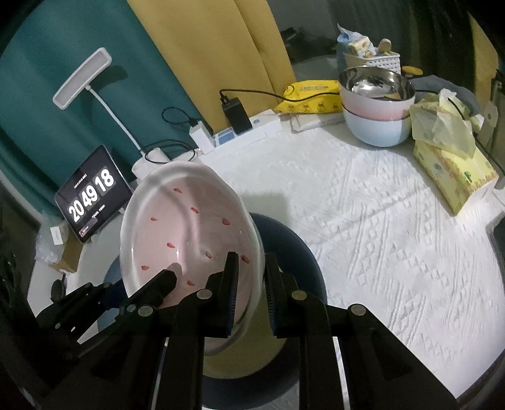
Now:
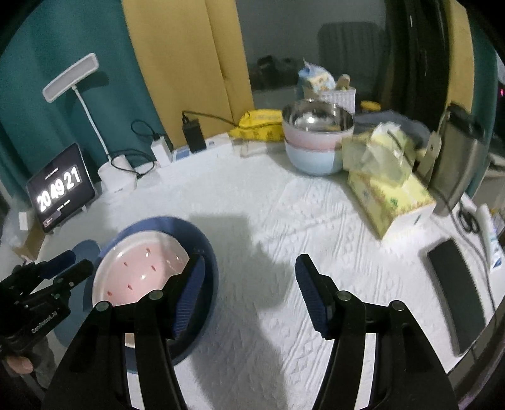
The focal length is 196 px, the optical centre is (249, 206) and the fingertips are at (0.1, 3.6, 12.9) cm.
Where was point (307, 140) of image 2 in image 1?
[372, 109]
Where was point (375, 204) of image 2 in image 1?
[449, 178]
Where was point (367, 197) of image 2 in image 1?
[439, 171]
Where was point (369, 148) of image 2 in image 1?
[439, 116]
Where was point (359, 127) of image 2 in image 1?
[419, 93]
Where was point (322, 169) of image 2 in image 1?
[389, 140]
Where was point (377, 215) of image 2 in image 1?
[451, 190]
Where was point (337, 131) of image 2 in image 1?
[398, 98]
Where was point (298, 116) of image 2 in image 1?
[353, 84]
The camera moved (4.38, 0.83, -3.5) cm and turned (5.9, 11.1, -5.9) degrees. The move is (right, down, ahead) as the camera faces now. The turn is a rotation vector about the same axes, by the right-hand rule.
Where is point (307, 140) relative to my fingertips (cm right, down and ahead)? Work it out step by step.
Same point in image 1: (372, 109)
Lens distortion: too large to triangulate
Estimated depth ≈ 25.3 cm
Right of the camera ≈ 8.1 cm
Down from the camera ≈ -9.2 cm
From the fingertips = (right, down, depth) − fingertips = (8.1, -9.2, 25.3) − (0.1, 3.6, 12.9) = (8.0, -12.8, 12.4) cm
Between the fingers? no
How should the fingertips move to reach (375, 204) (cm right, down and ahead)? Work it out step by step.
Same point in image 1: (449, 178)
Lens distortion: too large to triangulate
Estimated depth ≈ 21.4 cm
Right of the camera ≈ 16.1 cm
Down from the camera ≈ -0.2 cm
From the fingertips = (right, down, depth) − fingertips = (16.1, -0.2, 21.4) − (0.1, 3.6, 12.9) = (16.0, -3.8, 8.5) cm
Between the fingers? no
